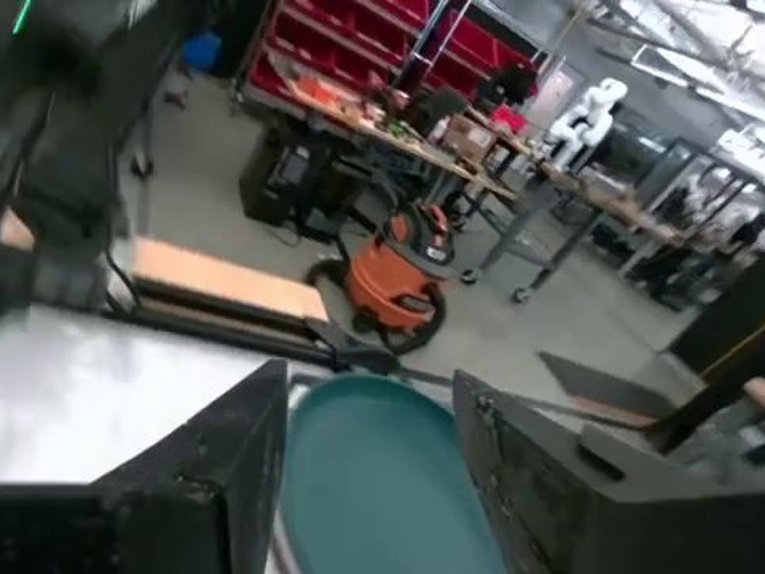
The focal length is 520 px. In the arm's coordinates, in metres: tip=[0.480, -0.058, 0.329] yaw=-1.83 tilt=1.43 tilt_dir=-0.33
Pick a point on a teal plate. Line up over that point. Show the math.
Teal plate: at (376, 463)
Spot straight below the gripper: below the image
Offset right in the image ≈ 0.123 m
Offset up in the image ≈ 0.162 m
Image right, in the arm's axes = (cos(yaw), sin(yaw)) = (cos(-1.83), sin(-1.83)) = (-0.256, -0.967)
Image up, in the arm's axes = (-sin(yaw), cos(yaw)) = (0.967, -0.256)
Move = offset right × image right + offset up × image up = 0.123 × (-0.256, -0.967) + 0.162 × (0.967, -0.256) = (0.125, -0.160) m
New position = tip + move = (0.480, -0.058) + (0.125, -0.160) = (0.605, -0.218) m
Distance to move = √(0.125² + (-0.160)²) = 0.203 m
Lined up to begin with (within 0.02 m)? 0.203 ≥ 0.02, so no
